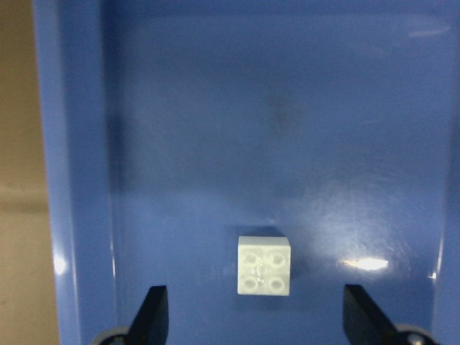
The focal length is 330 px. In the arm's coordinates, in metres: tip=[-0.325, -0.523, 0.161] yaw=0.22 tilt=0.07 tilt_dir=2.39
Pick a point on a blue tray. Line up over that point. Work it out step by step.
Blue tray: pixel (206, 122)
Where the gripper would land: (254, 254)
Offset right in the picture ≈ -0.032 m
Offset up in the picture ≈ 0.090 m
Picture right, in the arm's axes = (cos(yaw), sin(yaw)) = (cos(0.22), sin(0.22)) = (0.976, 0.218)
Picture up, in the arm's axes = (-sin(yaw), cos(yaw)) = (-0.218, 0.976)
Move = offset right * picture right + offset up * picture up = -0.032 * (0.976, 0.218) + 0.090 * (-0.218, 0.976) = (-0.051, 0.081) m
Goal = tip + move = (-0.325, -0.523) + (-0.051, 0.081) = (-0.376, -0.442) m
Distance to move = sqrt((-0.051)^2 + 0.081^2) = 0.096 m
Lined up to begin with (within 0.02 m)? 0.096 >= 0.02, so no
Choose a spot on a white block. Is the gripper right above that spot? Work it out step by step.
White block: pixel (264, 256)
Where the gripper would land: (254, 254)
Offset right in the picture ≈ 0.006 m
Offset up in the picture ≈ -0.001 m
Picture right, in the arm's axes = (cos(yaw), sin(yaw)) = (cos(0.22), sin(0.22)) = (0.976, 0.218)
Picture up, in the arm's axes = (-sin(yaw), cos(yaw)) = (-0.218, 0.976)
Move = offset right * picture right + offset up * picture up = 0.006 * (0.976, 0.218) + (-0.001) * (-0.218, 0.976) = (0.006, 0.000) m
Goal = tip + move = (-0.325, -0.523) + (0.006, 0.000) = (-0.319, -0.523) m
Distance to move = sqrt(0.006^2 + 0.000^2) = 0.006 m
Lined up (within 0.02 m)? 0.006 < 0.02, so yes
